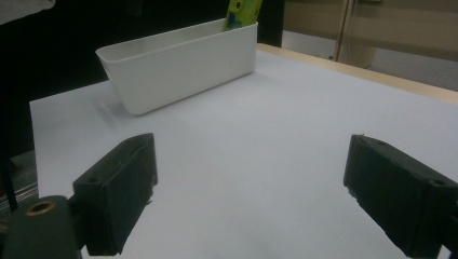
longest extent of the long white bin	257mm
